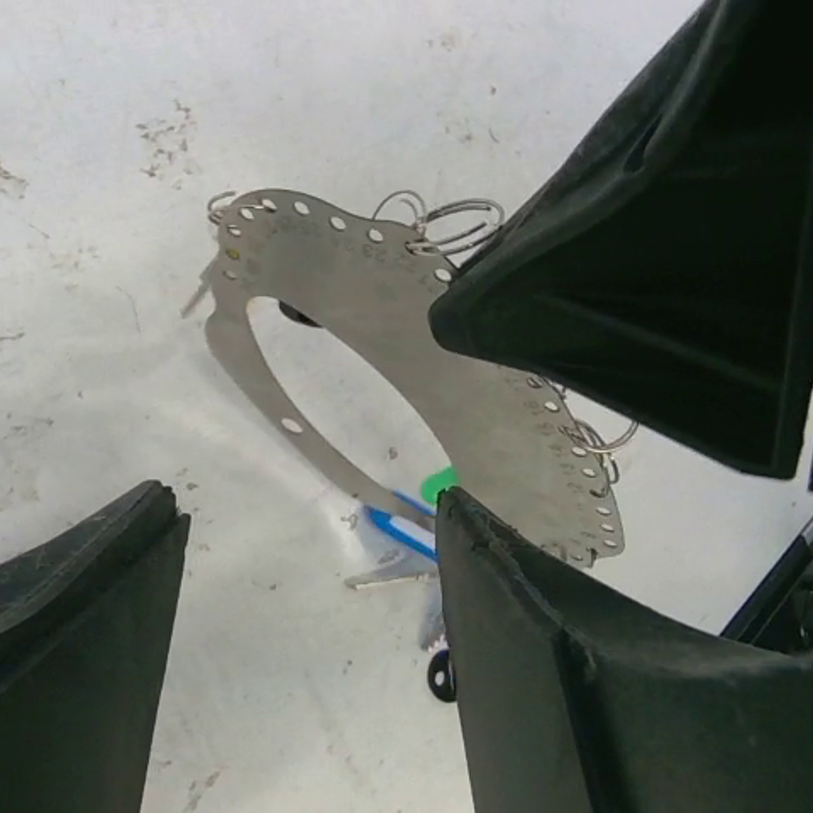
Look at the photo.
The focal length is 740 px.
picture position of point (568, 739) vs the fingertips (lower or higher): lower
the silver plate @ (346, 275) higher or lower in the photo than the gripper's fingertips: higher
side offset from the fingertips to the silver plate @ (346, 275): 0.009 m to the right
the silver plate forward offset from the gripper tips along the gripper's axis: 0.064 m
